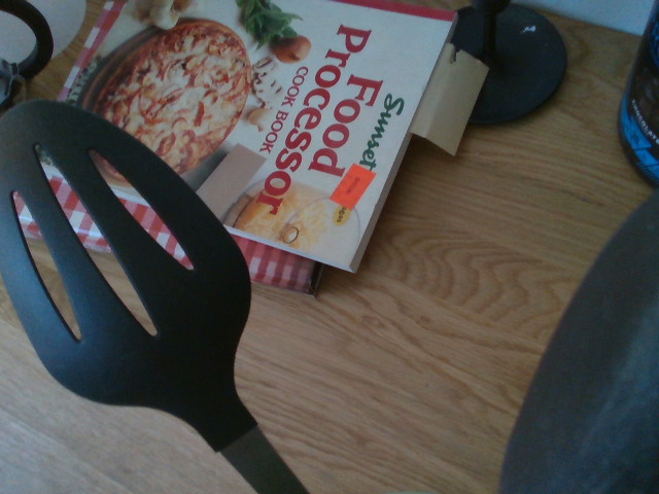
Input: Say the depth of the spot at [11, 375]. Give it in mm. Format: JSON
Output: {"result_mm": 440}
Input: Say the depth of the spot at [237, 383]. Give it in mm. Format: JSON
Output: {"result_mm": 408}
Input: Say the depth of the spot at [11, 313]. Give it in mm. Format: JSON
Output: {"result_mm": 456}
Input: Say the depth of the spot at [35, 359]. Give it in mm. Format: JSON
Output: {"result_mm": 440}
